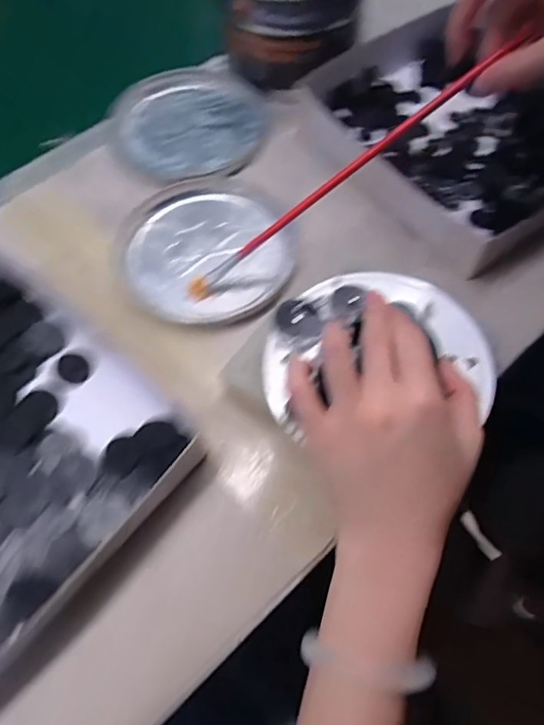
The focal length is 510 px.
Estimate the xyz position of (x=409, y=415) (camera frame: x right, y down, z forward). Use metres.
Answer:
(0.062, 0.024, 0.226)

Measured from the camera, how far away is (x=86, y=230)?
0.39 metres

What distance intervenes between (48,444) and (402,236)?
0.28 m

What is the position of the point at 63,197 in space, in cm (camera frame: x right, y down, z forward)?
(-16.6, -13.1, 40.2)

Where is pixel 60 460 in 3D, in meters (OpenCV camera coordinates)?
(-0.127, 0.059, 0.303)

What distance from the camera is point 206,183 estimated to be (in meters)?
0.40

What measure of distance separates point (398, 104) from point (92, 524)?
0.41 meters

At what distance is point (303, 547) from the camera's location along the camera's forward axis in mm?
281

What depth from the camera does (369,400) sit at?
0.23m

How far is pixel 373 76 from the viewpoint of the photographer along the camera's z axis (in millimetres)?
444

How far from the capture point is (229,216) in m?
0.39

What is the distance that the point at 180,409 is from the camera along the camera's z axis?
31.3 cm

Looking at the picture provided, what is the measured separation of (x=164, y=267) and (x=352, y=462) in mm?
214

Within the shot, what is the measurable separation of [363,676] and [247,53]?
44.6 centimetres

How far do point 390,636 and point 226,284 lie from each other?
0.791 feet

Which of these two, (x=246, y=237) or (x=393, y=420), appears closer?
(x=393, y=420)

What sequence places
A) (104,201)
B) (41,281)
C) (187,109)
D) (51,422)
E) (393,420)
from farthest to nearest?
1. (187,109)
2. (104,201)
3. (41,281)
4. (51,422)
5. (393,420)

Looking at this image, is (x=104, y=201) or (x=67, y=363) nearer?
(x=67, y=363)

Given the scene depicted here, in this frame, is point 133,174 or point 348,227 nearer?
point 348,227

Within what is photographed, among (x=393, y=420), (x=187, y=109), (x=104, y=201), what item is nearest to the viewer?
(x=393, y=420)

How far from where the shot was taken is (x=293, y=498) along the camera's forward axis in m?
0.29

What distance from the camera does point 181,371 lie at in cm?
32.3

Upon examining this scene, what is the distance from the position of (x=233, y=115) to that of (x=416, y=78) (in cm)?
17.2
